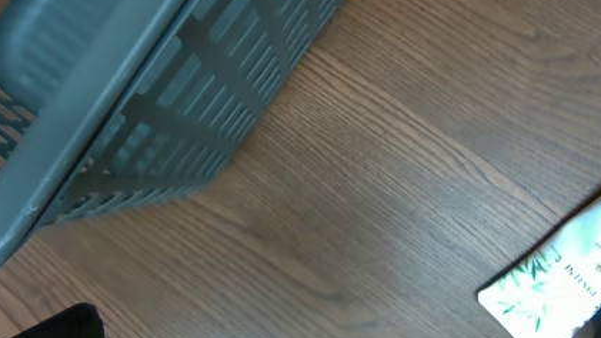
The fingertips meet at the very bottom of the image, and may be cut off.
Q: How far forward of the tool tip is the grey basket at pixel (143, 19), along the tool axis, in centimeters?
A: Around 6.9 centimeters.
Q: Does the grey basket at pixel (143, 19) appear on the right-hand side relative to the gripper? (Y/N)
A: N.
